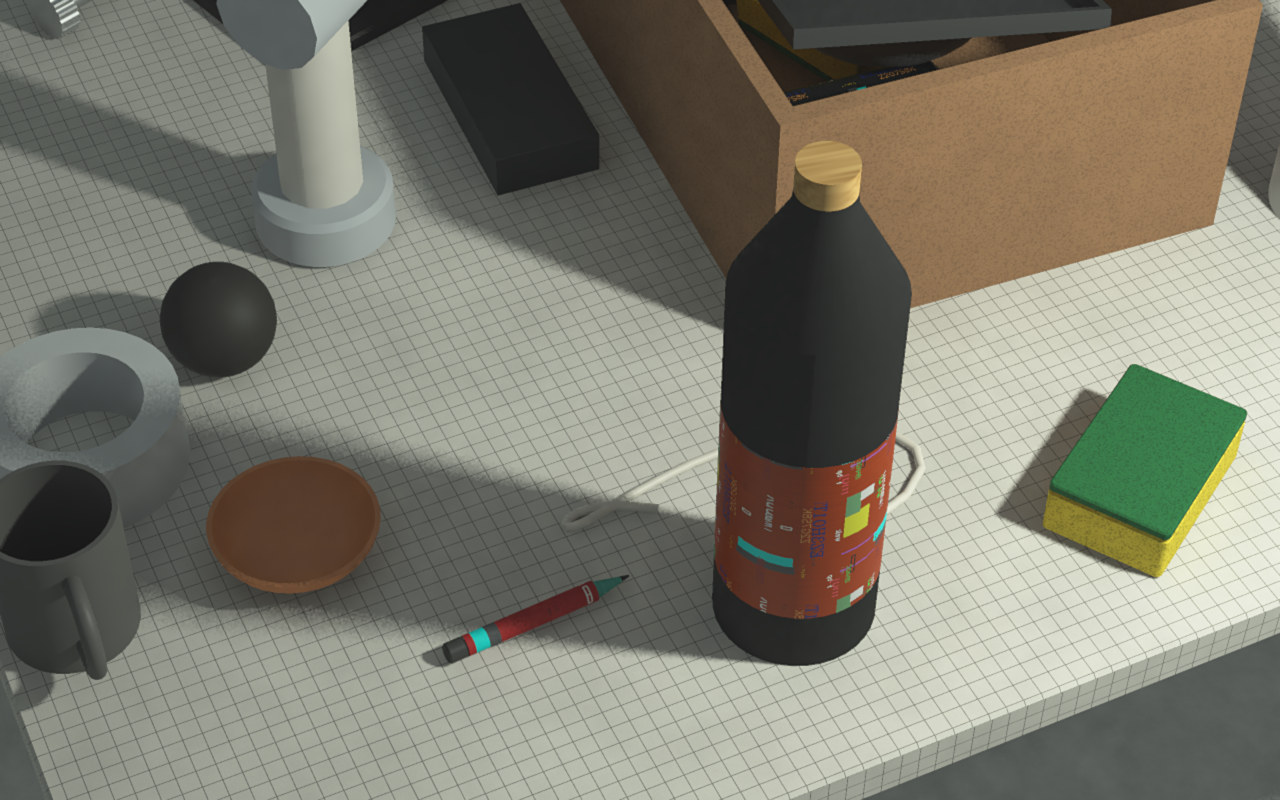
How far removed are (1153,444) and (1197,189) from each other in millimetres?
221

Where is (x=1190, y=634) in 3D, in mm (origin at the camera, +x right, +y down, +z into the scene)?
(293, 125, 1369)

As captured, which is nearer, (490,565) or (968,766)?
(490,565)

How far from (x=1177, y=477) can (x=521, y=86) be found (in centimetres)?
49.9

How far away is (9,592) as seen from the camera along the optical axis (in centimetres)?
130.5

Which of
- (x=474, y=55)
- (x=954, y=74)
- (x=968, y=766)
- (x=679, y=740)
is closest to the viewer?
(x=679, y=740)

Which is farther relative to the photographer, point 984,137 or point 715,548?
point 984,137

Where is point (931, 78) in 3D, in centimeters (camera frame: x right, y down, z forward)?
(16.1, -17.7, 142.1)

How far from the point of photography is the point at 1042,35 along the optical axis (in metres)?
1.72

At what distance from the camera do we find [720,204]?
1527mm

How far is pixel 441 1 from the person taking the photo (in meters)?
1.74

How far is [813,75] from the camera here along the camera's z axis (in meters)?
1.69

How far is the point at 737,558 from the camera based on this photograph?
1.31 metres

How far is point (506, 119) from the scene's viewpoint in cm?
161.0

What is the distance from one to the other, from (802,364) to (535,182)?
0.46 meters

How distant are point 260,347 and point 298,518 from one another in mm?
112

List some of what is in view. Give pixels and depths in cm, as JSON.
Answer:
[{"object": "mug", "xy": [74, 590], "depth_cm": 128.5}, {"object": "sponge", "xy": [1144, 469], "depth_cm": 139.9}]

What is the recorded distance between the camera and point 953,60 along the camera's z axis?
5.566ft
